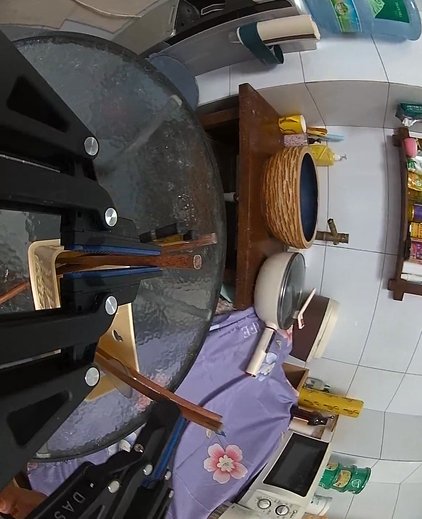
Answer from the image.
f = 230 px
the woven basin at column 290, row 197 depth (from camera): 64.9 centimetres
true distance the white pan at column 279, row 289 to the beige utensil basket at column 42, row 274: 64.6 centimetres
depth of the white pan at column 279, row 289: 69.8 centimetres
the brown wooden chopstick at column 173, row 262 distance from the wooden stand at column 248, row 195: 62.1 centimetres
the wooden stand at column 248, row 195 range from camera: 69.2 centimetres
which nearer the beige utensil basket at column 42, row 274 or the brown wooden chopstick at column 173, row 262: the brown wooden chopstick
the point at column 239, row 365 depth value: 73.4 centimetres
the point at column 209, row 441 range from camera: 61.9 centimetres
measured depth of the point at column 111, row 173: 32.3 centimetres
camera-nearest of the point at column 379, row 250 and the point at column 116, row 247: the point at column 116, row 247
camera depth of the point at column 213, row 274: 58.8 centimetres
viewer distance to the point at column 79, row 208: 6.5 centimetres
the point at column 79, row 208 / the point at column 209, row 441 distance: 85.5 centimetres
